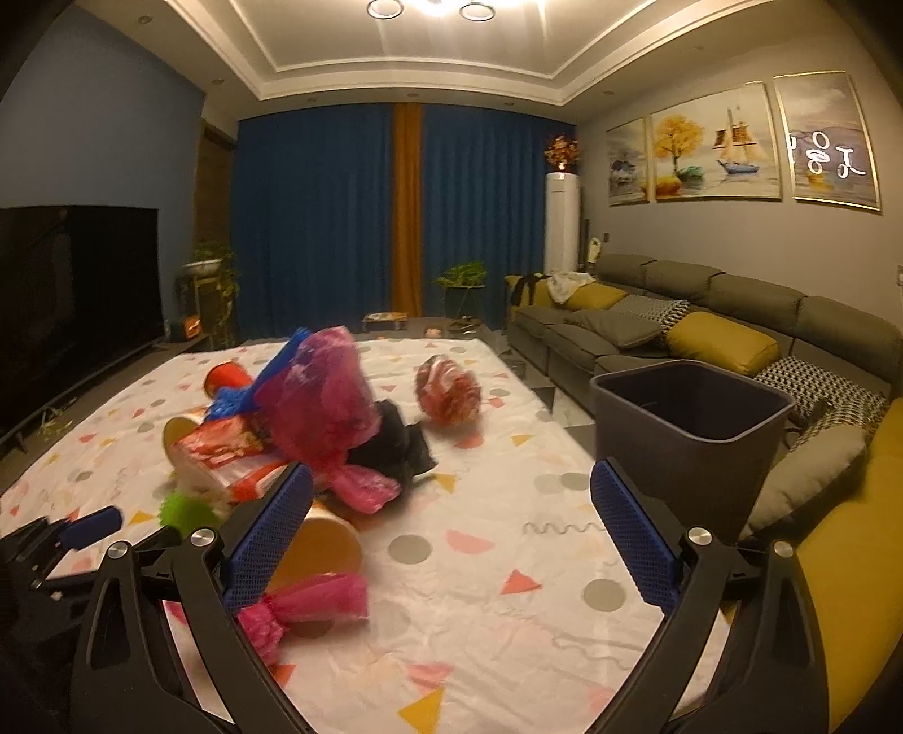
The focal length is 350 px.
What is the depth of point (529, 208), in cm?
325.0
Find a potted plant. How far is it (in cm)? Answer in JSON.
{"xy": [462, 284], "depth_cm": 158.6}
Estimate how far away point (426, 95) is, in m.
2.527
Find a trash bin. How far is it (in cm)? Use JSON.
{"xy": [722, 424], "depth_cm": 38.0}
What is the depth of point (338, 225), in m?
3.018
